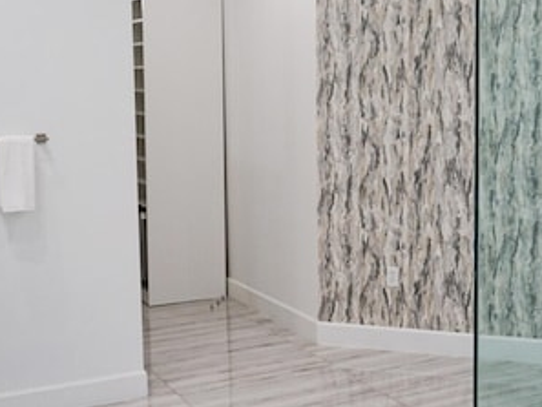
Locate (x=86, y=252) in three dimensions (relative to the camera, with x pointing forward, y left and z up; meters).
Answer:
(4.02, 0.79, -0.21)

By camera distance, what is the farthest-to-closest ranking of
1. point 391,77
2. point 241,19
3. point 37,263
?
point 241,19 → point 391,77 → point 37,263

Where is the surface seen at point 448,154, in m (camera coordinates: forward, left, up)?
(4.59, -0.90, 0.25)

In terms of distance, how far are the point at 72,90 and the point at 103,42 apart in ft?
0.80

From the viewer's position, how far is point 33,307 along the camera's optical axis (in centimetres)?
394

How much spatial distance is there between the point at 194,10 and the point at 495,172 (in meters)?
3.60

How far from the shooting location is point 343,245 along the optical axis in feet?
15.9

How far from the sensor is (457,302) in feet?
15.3

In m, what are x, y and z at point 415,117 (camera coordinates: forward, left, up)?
(4.63, -0.74, 0.44)

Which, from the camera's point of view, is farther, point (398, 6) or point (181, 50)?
point (181, 50)

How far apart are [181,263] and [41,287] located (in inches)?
78.8

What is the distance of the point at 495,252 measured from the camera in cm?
254

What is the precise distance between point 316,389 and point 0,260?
151cm

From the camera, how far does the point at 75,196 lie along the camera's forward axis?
397 centimetres

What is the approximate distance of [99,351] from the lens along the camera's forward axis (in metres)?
4.09

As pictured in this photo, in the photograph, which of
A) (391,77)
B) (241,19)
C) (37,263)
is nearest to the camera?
(37,263)

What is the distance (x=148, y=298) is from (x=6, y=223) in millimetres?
2130

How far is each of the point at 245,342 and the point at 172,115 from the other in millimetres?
1574

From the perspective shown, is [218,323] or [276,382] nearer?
[276,382]

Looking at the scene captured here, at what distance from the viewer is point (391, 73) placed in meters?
4.65

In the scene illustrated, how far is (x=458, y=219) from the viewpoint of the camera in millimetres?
4601

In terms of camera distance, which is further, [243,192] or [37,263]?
[243,192]

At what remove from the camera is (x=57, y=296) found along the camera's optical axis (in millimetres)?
3983
